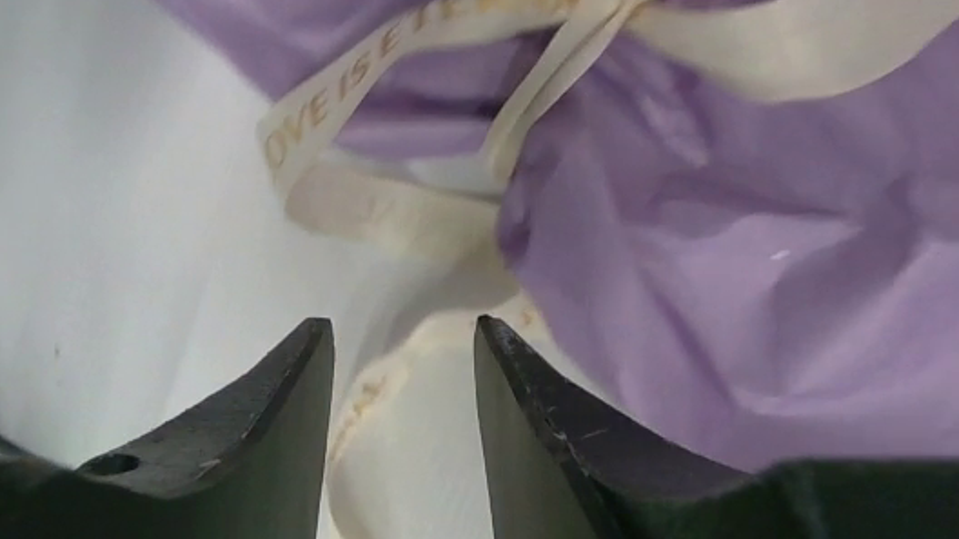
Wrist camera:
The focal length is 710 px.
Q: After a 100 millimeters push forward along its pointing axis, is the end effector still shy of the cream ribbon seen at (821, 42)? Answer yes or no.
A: No.
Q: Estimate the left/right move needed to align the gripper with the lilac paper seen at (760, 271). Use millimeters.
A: Right: 87 millimeters.
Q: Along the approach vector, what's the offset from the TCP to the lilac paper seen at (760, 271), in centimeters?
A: 2.0 centimeters.
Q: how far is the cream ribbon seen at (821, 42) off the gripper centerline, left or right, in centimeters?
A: Right: 9.3 centimeters.
